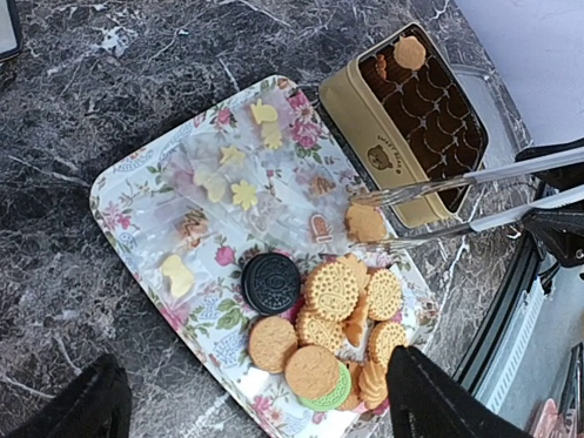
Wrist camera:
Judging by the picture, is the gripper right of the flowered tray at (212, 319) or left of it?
Right
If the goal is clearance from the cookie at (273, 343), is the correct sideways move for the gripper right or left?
Left
